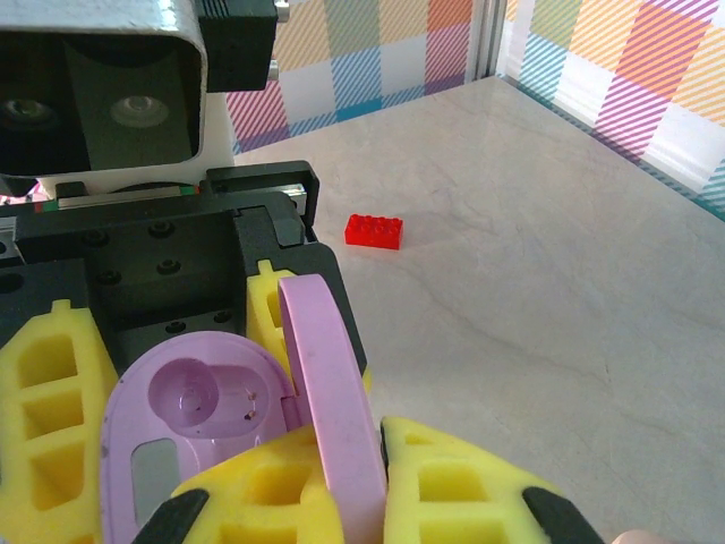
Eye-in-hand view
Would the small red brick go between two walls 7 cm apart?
yes

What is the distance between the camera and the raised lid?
6.7 cm

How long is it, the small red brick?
6.6 cm

